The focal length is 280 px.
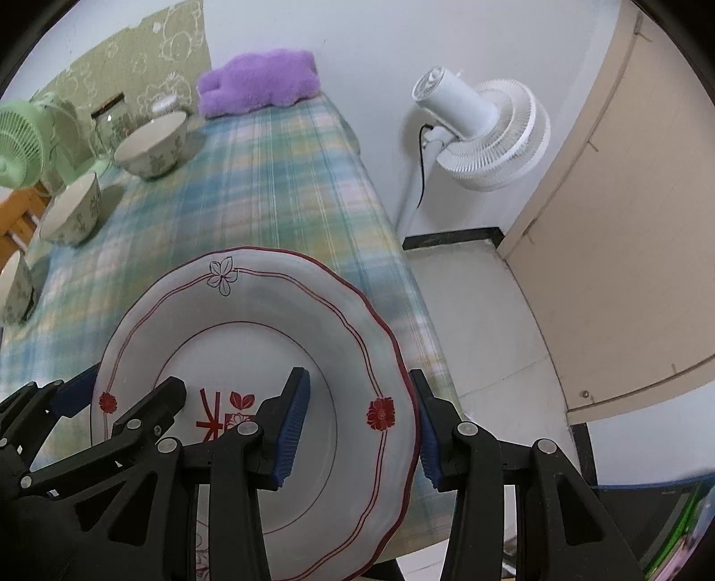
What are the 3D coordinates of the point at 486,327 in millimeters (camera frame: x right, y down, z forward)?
(541, 89, 1040)

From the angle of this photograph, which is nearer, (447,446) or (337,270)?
(447,446)

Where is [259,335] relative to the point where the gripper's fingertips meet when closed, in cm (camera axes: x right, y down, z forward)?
(-5.1, -2.1, 1.0)

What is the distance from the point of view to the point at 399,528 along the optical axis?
0.503 ft

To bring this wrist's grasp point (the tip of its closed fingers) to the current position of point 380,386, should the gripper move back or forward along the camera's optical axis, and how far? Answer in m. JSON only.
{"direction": "back", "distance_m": 0.029}

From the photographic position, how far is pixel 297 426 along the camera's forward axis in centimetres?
9.7

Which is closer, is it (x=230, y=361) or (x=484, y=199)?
(x=230, y=361)

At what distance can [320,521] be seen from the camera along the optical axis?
8.9 cm

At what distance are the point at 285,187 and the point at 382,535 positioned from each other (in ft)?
1.054

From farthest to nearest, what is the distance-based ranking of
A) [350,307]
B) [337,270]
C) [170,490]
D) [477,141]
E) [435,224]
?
1. [435,224]
2. [477,141]
3. [337,270]
4. [350,307]
5. [170,490]

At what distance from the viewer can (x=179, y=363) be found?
13.3 centimetres

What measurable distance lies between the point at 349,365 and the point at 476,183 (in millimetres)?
506

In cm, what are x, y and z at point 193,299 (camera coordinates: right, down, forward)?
(-9.1, -0.4, 13.5)

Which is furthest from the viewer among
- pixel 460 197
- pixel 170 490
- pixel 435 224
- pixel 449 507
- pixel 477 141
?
pixel 435 224

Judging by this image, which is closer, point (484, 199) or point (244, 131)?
point (244, 131)

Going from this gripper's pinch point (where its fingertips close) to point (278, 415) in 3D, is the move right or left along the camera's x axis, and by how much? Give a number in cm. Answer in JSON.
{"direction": "left", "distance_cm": 2.7}

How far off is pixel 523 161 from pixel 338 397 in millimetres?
505

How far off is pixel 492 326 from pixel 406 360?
3.245 ft

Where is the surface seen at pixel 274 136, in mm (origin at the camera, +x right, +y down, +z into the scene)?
(-122, -254, 343)

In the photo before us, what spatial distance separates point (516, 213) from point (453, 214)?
0.309 metres

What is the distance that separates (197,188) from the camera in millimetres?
290

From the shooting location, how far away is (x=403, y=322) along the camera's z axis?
224mm

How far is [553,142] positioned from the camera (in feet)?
2.102

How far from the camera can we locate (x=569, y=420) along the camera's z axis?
855mm

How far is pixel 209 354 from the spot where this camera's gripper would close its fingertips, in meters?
0.083

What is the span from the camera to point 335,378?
0.118 m

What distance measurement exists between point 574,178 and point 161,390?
1.123m
